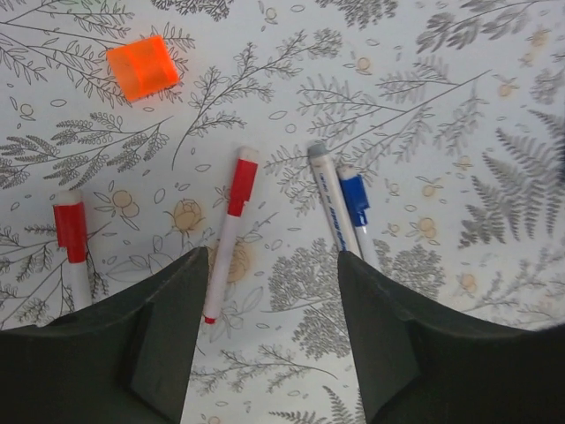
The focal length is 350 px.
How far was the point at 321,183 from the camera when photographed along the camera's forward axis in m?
0.216

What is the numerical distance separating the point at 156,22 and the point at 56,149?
0.296 ft

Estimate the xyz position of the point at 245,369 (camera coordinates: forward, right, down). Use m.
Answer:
(0.237, -0.020, 0.106)

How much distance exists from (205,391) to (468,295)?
0.206 m

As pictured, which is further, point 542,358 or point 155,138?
point 155,138

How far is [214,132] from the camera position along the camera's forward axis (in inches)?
8.13

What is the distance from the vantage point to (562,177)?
26.1cm

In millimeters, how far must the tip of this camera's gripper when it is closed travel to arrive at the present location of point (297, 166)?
87

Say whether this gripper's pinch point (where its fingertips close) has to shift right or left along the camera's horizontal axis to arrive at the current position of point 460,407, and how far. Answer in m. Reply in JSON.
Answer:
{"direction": "right", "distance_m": 0.032}

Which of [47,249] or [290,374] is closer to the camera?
[47,249]

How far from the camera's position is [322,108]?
0.710 feet

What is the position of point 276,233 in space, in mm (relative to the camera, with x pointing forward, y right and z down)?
(224, 1, 12)

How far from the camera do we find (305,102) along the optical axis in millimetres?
214

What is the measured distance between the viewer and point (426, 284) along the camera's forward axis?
0.253m

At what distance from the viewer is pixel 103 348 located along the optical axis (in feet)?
0.195

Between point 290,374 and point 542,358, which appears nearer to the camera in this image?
point 542,358

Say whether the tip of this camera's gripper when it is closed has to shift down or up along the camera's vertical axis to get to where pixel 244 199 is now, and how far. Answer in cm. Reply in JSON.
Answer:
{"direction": "up", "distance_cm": 2.7}

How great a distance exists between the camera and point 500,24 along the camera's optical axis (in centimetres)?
23.0

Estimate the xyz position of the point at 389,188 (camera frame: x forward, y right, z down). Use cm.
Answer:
(23.5, 7.7, -1.8)

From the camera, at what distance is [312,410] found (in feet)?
0.828

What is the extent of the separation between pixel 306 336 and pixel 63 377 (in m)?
0.204

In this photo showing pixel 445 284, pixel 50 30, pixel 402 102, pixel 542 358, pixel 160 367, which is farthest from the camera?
pixel 445 284

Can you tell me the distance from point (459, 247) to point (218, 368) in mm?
193

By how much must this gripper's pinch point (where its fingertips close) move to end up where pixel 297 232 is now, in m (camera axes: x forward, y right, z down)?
(0.078, 0.015, -0.007)

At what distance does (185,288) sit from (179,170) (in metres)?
0.111

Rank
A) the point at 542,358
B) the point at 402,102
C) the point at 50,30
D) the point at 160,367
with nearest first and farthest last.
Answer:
the point at 542,358 < the point at 160,367 < the point at 50,30 < the point at 402,102

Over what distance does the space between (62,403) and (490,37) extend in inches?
11.50
